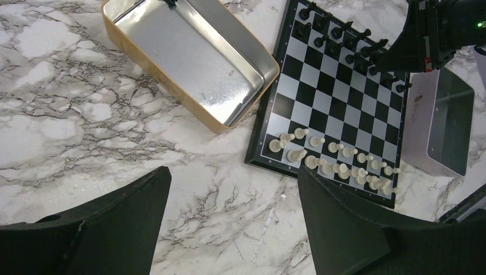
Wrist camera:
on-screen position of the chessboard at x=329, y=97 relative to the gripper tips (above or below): Above.
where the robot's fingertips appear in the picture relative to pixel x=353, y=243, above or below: Above.
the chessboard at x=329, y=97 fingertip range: 295mm.
